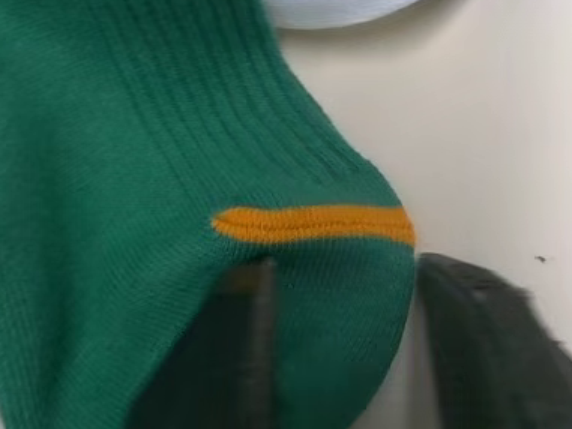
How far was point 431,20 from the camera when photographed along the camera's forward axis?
0.399 ft

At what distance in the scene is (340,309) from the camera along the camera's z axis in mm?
94

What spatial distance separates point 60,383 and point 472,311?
0.062m

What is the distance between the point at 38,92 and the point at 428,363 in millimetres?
77

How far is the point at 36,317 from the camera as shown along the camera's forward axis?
8.8 centimetres

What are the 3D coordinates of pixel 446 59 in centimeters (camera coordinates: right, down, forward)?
(3.2, -3.1, 11.8)

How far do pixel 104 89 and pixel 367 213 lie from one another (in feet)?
0.165

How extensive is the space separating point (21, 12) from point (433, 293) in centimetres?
8.0

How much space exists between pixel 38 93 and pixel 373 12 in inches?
2.55

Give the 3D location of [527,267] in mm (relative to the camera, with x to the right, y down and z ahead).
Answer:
(40, 9, 98)

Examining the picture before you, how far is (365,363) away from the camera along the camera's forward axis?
9.1 cm

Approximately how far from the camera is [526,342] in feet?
0.228

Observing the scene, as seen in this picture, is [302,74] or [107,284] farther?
[302,74]

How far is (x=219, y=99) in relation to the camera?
0.348ft

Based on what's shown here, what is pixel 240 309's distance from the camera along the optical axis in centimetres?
7.9

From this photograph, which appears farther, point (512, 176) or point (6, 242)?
point (512, 176)

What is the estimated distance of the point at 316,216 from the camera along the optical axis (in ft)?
0.320

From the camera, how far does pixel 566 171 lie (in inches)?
4.09

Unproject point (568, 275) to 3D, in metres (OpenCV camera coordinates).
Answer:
(0.046, 0.010, 0.096)

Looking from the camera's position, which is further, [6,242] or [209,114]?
[209,114]

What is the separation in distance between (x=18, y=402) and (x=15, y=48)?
2.20 inches
